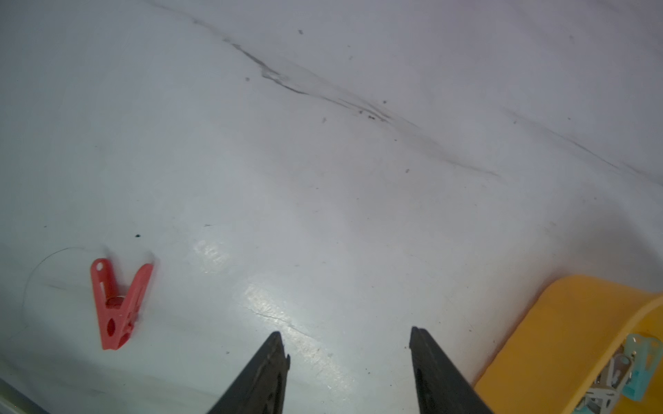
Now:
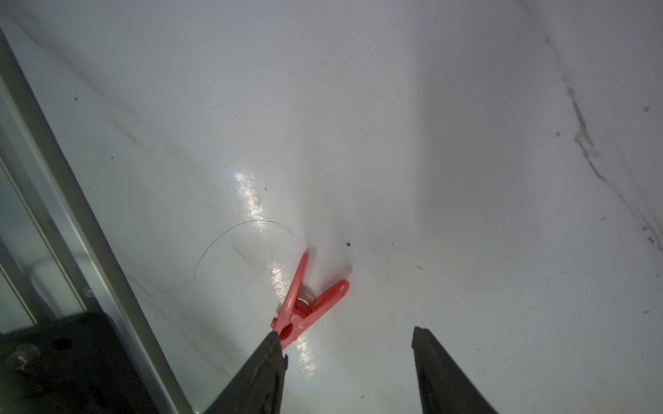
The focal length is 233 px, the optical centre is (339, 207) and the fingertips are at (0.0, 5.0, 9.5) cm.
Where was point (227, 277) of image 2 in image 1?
[53, 311]
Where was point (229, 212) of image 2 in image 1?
[27, 258]
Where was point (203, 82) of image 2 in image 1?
out of view
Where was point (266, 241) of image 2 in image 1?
[69, 266]
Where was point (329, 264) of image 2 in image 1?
[131, 259]
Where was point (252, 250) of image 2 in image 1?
[62, 279]
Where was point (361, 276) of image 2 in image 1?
[162, 255]
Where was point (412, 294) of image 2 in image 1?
[212, 247]
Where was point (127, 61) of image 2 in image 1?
out of view
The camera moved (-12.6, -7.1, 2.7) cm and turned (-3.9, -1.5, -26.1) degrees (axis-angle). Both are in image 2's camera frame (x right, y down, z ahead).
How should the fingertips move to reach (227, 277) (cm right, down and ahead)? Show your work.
In image 1: (53, 311)
Lens distortion: small
Corrected for the turn = (53, 311) rotated by (3.9, 1.5, 26.1) degrees = (58, 162)
Shift in x = 58 − 227 = -169 px
Pixels from centre = 58 − 339 = -281 px
Depth = (focal length × move right − pixels from centre × move ahead) / shift = (233 × (-12.6) − (-281) × 2.7) / (-169) = (-2935.8 − (-758.7)) / (-169) = -2177.1 / (-169) = 12.9 cm
Right of the camera ≈ -6.3 cm
Down from the camera ≈ 3.7 cm
Offset = (right, down, depth) − fingertips = (-6.3, 3.7, 12.9) − (0.0, 5.0, 9.5) = (-6.3, -1.3, 3.4) cm
Between the fingers? no
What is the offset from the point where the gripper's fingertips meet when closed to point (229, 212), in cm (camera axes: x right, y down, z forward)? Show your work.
In image 1: (27, 258)
Lens distortion: small
Corrected for the turn = (27, 258) rotated by (3.9, 1.5, 26.1) degrees = (54, 104)
Shift in x = 54 − 229 = -175 px
Pixels from centre = 54 − 339 = -285 px
Depth = (focal length × move right − pixels from centre × move ahead) / shift = (233 × (-12.6) − (-285) × 2.7) / (-175) = (-2935.8 − (-769.5)) / (-175) = -2166.3 / (-175) = 12.4 cm
Right of the camera = (x − centre x) × depth / focal length = (229 − 339) × 12.4 / 233 = -5.9 cm
Down from the camera = (y − centre y) × depth / focal length = (212 − 207) × 12.4 / 233 = 0.3 cm
Offset = (right, down, depth) − fingertips = (-5.9, 0.3, 12.4) − (0.0, 5.0, 9.5) = (-5.9, -4.7, 2.9) cm
Between the fingers? no
